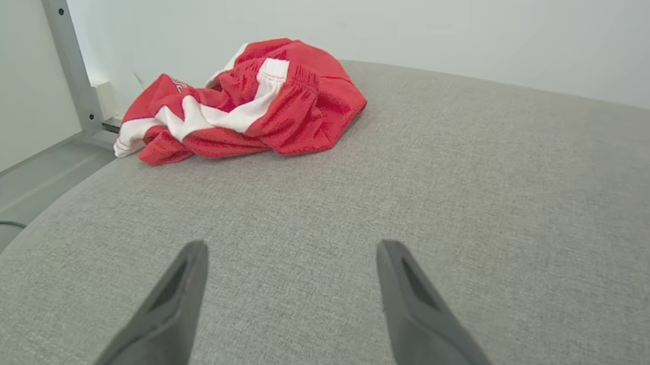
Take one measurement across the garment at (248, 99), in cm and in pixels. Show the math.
Real span ~ 20.6 cm
Edges: (129, 107), (359, 92)
Span in pixels = sqrt((359 - 129)**2 + (107 - 92)**2) = 230 px
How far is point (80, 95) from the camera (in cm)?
91.3
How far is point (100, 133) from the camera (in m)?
0.97
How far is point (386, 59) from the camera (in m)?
0.68
